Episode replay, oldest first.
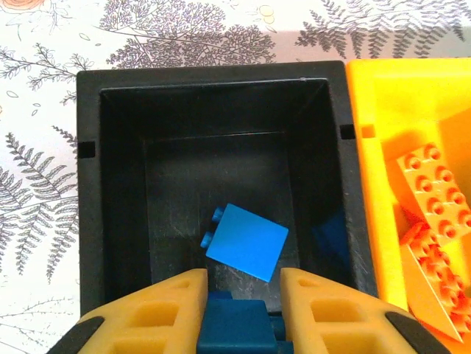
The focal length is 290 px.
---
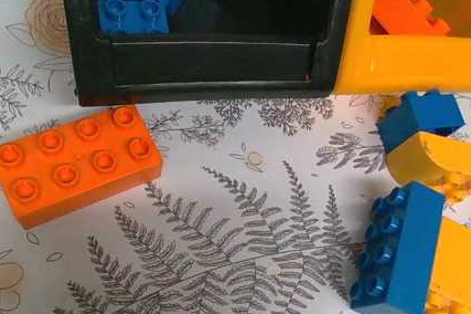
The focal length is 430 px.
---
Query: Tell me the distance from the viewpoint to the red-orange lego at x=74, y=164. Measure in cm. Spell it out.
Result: Eighteen centimetres.
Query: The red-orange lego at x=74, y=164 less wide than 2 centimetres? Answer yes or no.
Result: No.
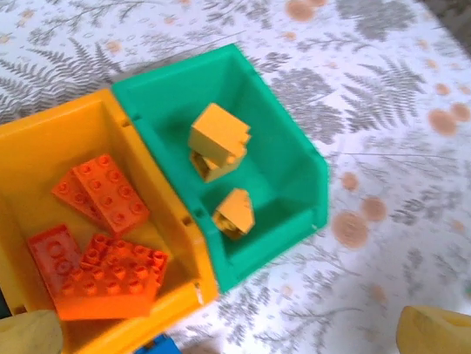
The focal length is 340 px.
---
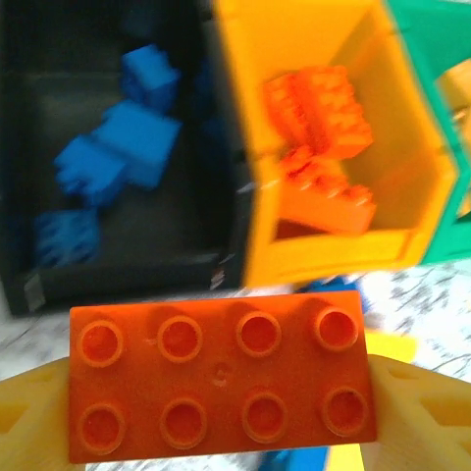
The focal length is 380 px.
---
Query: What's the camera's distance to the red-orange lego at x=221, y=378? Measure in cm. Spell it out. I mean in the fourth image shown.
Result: Eight centimetres.
